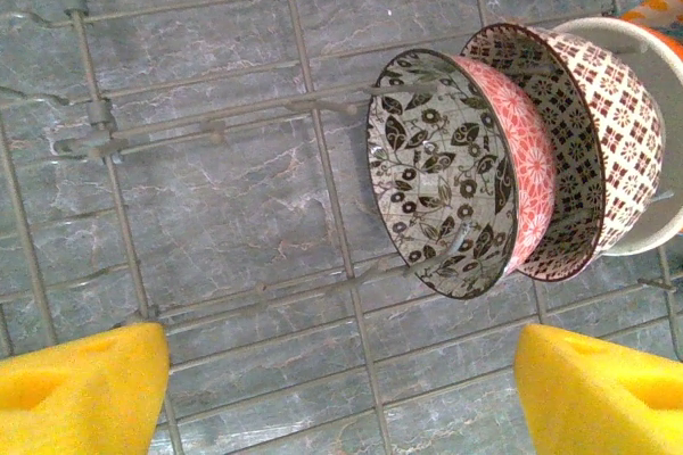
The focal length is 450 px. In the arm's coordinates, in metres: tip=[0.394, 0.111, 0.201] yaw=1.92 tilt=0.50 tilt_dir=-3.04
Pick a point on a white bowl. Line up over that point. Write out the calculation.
White bowl: at (667, 148)
Where the gripper would land: (303, 245)
Error right in the image ≈ 0.146 m
Error up in the image ≈ 0.050 m
Image right, in the arm's axes = (cos(yaw), sin(yaw)) = (cos(1.92), sin(1.92)) = (-0.342, 0.940)
Image up, in the arm's axes = (-sin(yaw), cos(yaw)) = (-0.940, -0.342)
Move = error right × image right + error up × image up = 0.146 × (-0.342, 0.940) + 0.050 × (-0.940, -0.342) = (-0.097, 0.120) m
Target = tip + move = (0.394, 0.111) + (-0.097, 0.120) = (0.297, 0.231) m
Distance to move = √((-0.097)² + 0.120²) = 0.154 m
Already lined up (within 0.02 m)? 0.154 ≥ 0.02, so no
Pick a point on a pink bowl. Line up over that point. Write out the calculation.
Pink bowl: at (527, 154)
Where the gripper would land: (303, 245)
Error right in the image ≈ 0.077 m
Error up in the image ≈ 0.047 m
Image right, in the arm's axes = (cos(yaw), sin(yaw)) = (cos(1.92), sin(1.92)) = (-0.342, 0.940)
Image up, in the arm's axes = (-sin(yaw), cos(yaw)) = (-0.940, -0.342)
Move = error right × image right + error up × image up = 0.077 × (-0.342, 0.940) + 0.047 × (-0.940, -0.342) = (-0.071, 0.056) m
Target = tip + move = (0.394, 0.111) + (-0.071, 0.056) = (0.323, 0.167) m
Distance to move = √((-0.071)² + 0.056²) = 0.090 m
Already lined up (within 0.02 m)? 0.090 ≥ 0.02, so no
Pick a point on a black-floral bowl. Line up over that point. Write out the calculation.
Black-floral bowl: at (439, 176)
Where the gripper would land: (303, 245)
Error right in the image ≈ 0.079 m
Error up in the image ≈ 0.041 m
Image right, in the arm's axes = (cos(yaw), sin(yaw)) = (cos(1.92), sin(1.92)) = (-0.342, 0.940)
Image up, in the arm's axes = (-sin(yaw), cos(yaw)) = (-0.940, -0.342)
Move = error right × image right + error up × image up = 0.079 × (-0.342, 0.940) + 0.041 × (-0.940, -0.342) = (-0.066, 0.060) m
Target = tip + move = (0.394, 0.111) + (-0.066, 0.060) = (0.328, 0.171) m
Distance to move = √((-0.066)² + 0.060²) = 0.089 m
Already lined up (within 0.02 m)? 0.089 ≥ 0.02, so no
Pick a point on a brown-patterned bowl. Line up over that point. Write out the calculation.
Brown-patterned bowl: at (593, 125)
Where the gripper would land: (303, 245)
Error right in the image ≈ 0.091 m
Error up in the image ≈ 0.055 m
Image right, in the arm's axes = (cos(yaw), sin(yaw)) = (cos(1.92), sin(1.92)) = (-0.342, 0.940)
Image up, in the arm's axes = (-sin(yaw), cos(yaw)) = (-0.940, -0.342)
Move = error right × image right + error up × image up = 0.091 × (-0.342, 0.940) + 0.055 × (-0.940, -0.342) = (-0.083, 0.067) m
Target = tip + move = (0.394, 0.111) + (-0.083, 0.067) = (0.311, 0.178) m
Distance to move = √((-0.083)² + 0.067²) = 0.107 m
Already lined up (within 0.02 m)? 0.107 ≥ 0.02, so no
